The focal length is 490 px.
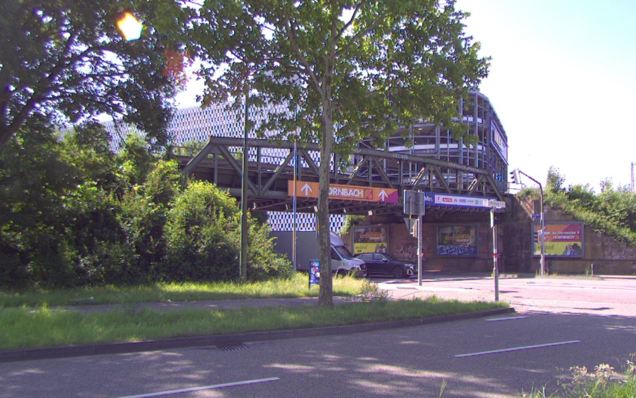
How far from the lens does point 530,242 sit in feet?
135

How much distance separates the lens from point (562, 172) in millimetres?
43965

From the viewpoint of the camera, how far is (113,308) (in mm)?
11147

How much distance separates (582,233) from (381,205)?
54.6 feet

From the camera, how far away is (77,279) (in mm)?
18554

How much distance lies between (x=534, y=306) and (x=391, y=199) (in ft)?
73.9

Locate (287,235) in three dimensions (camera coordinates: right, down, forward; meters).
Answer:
(-1.85, 2.19, 30.27)

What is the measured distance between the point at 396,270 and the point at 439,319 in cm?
2024

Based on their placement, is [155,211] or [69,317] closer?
[69,317]

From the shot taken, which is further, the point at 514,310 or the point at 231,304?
the point at 514,310

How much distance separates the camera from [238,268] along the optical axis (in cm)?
2031

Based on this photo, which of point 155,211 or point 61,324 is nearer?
point 61,324

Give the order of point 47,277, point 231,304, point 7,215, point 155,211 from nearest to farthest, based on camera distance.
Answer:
point 231,304
point 7,215
point 47,277
point 155,211

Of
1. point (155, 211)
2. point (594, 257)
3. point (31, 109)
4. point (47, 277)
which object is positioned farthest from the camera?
point (594, 257)

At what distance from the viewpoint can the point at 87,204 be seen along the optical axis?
19453 millimetres

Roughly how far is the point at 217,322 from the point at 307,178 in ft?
80.2

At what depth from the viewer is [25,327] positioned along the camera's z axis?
8.48 meters

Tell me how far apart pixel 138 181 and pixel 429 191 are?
23.2 meters

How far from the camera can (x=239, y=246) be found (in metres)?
20.3

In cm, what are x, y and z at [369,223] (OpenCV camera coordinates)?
(500, 226, 4772)

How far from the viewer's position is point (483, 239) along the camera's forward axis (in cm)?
4318

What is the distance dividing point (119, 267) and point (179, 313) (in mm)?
9095

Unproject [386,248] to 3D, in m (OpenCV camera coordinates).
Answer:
(6.61, 4.60, 46.96)
